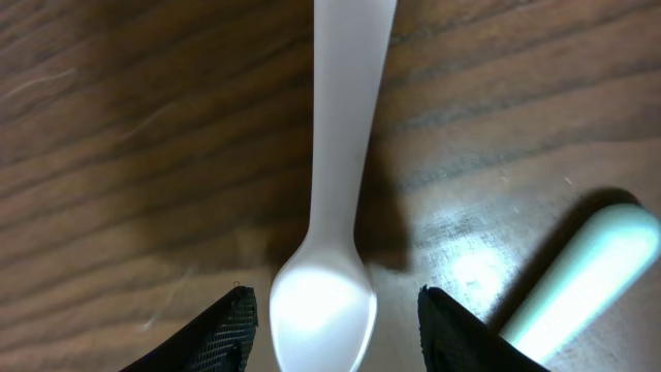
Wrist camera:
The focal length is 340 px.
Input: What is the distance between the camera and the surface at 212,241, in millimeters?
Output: It's about 105 mm away.
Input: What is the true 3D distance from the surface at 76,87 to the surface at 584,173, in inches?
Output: About 5.7 in apart.
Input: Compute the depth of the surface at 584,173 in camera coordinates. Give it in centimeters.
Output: Roughly 9.4 cm.
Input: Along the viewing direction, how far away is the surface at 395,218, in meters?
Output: 0.101 m, roughly.
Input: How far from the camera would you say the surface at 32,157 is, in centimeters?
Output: 9.9 cm from the camera.
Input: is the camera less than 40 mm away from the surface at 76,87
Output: No.
